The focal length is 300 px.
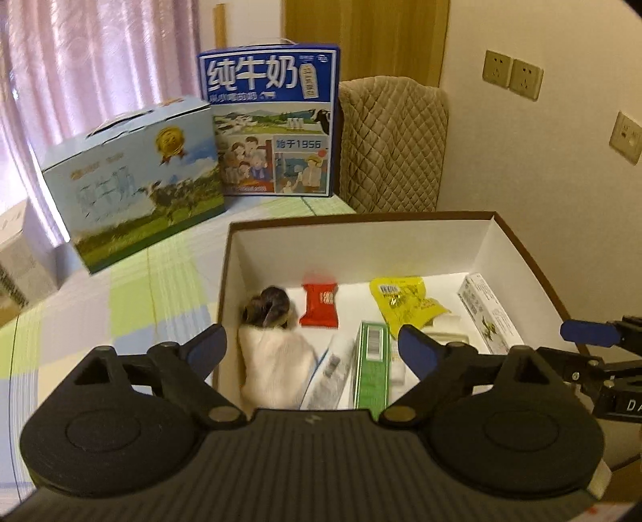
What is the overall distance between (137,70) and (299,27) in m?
0.890

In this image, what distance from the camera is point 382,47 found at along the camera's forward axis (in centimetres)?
56.9

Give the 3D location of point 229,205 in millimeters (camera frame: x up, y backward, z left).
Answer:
(95, -542, 158)

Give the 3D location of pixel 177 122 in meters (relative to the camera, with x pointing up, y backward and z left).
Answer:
(0.193, -0.369, 0.196)

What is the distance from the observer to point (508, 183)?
2.229 ft

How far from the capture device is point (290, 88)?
0.420 m

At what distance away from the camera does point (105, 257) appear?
0.405 m

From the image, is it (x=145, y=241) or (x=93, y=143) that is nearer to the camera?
(x=93, y=143)

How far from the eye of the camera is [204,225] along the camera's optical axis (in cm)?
49.9

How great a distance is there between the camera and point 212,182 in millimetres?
471

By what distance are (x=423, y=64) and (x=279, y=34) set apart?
0.421m

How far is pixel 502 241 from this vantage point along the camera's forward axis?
340 mm

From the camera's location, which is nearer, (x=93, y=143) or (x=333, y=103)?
(x=93, y=143)

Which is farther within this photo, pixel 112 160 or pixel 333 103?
pixel 333 103

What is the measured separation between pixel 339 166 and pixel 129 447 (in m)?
0.656

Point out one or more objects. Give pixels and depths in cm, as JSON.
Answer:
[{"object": "yellow pouch", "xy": [405, 303], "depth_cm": 36.3}, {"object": "white carton", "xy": [488, 313], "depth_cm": 32.9}, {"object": "green carton", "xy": [371, 366], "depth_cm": 26.6}, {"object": "red snack packet", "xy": [320, 305], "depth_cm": 36.7}, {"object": "open box", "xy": [361, 219], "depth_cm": 33.8}, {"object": "checked tablecloth", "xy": [133, 289], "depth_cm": 39.0}]

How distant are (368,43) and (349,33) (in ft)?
0.198

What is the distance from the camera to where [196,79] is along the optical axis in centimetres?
105.3
